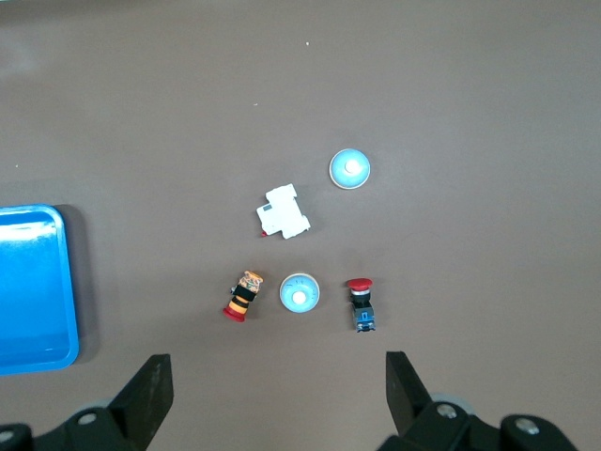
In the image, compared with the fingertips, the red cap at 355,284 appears higher.
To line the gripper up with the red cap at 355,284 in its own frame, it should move 9.7 cm to the right and 7.7 cm down.
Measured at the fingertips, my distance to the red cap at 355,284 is 41.8 cm.
